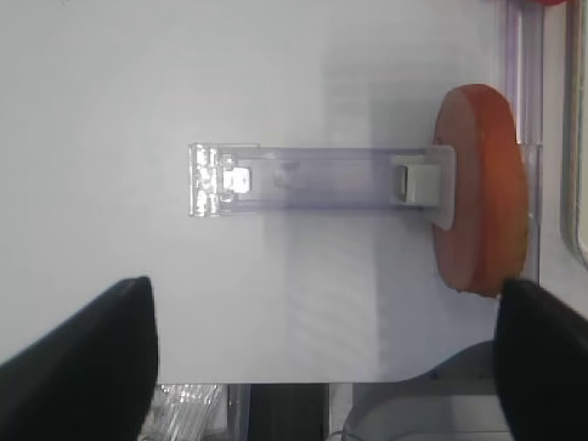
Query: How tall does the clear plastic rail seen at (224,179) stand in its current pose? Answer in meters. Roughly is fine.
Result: 0.04 m.
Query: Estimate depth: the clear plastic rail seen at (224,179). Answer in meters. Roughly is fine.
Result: 0.32 m.
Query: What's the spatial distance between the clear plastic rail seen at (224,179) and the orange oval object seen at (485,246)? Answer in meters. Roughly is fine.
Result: 0.15 m.
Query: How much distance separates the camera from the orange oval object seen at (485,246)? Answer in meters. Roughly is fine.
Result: 0.23 m.
